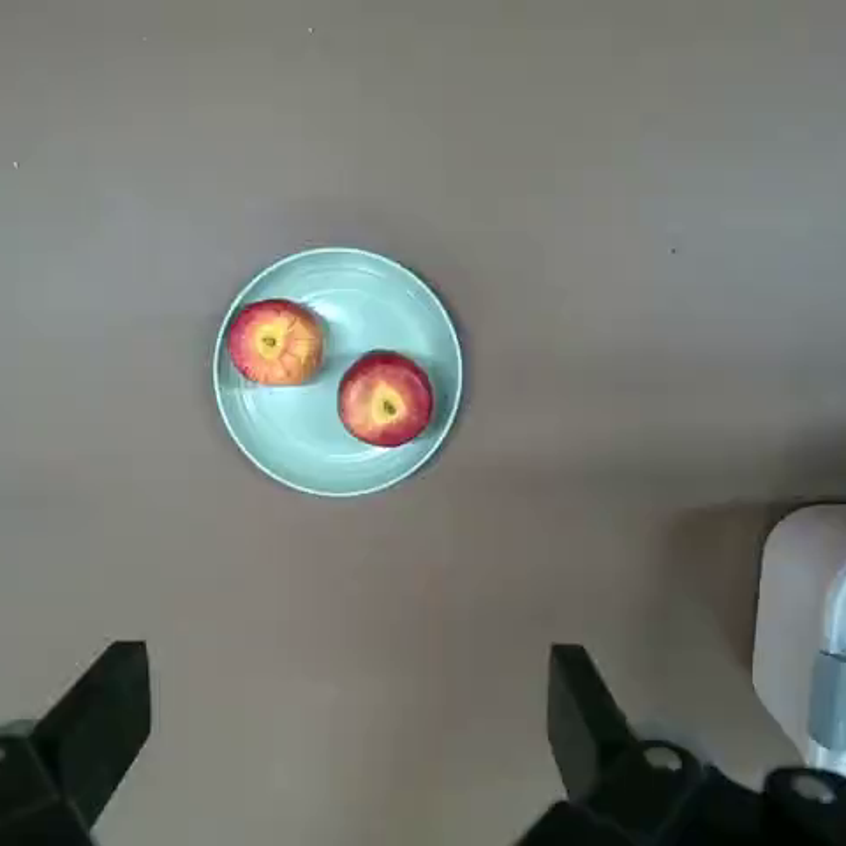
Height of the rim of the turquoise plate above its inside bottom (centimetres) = 2.0
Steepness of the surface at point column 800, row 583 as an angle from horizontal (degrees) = 79
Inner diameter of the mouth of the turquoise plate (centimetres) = 18.8
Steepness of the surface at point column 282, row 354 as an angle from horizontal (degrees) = 4
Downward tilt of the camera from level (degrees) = 81
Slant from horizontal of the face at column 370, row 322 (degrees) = 2
